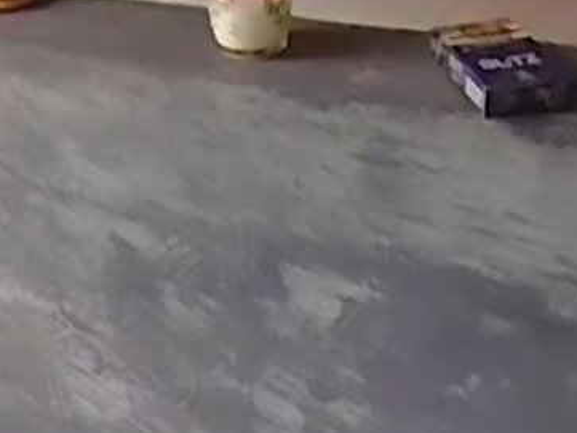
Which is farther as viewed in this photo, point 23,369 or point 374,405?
point 23,369

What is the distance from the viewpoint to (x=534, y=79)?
1.808 ft

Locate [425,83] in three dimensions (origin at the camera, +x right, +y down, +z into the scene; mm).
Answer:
(82, -79, 595)

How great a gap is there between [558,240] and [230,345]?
269 mm

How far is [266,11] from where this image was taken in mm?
622

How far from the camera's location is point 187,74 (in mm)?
643

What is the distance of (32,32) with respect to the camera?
0.694m

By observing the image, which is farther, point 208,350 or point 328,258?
point 208,350

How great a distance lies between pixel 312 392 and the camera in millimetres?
733

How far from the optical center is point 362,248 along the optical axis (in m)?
0.644

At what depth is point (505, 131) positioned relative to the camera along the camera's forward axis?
55.9 cm

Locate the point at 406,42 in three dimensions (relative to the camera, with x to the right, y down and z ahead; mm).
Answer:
(74, -109, 623)

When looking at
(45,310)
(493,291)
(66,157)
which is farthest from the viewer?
(45,310)

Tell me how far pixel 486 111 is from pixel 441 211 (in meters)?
0.086

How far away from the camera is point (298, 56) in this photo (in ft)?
2.186

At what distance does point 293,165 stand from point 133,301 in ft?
0.657

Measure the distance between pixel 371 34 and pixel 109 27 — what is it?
0.594ft

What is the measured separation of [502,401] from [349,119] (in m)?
0.219

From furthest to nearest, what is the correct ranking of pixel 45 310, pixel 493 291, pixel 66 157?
pixel 45 310 → pixel 66 157 → pixel 493 291

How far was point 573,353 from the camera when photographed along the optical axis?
624 mm

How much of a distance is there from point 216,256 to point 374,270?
120 millimetres

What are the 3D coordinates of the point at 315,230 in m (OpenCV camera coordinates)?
(0.018, 0.009, 0.654)
